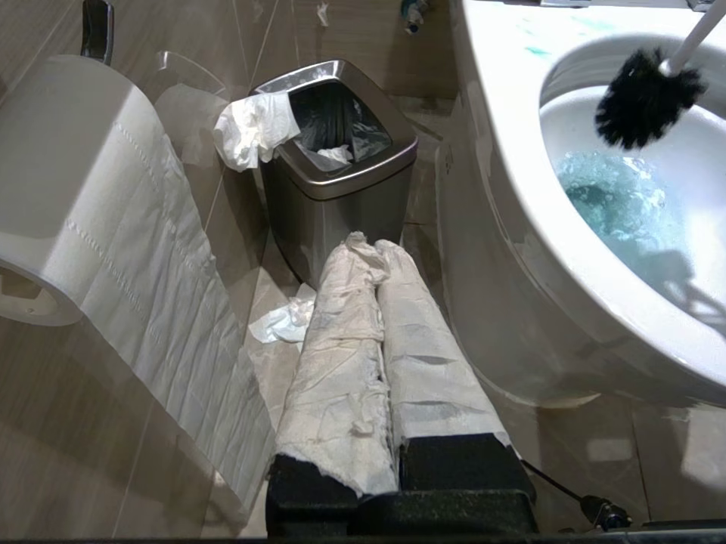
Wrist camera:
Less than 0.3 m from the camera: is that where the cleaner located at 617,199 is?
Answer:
nope
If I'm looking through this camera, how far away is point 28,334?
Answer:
around 0.311 m
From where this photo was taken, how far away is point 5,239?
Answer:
around 0.179 m
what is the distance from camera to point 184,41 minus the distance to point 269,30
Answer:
around -0.310 m
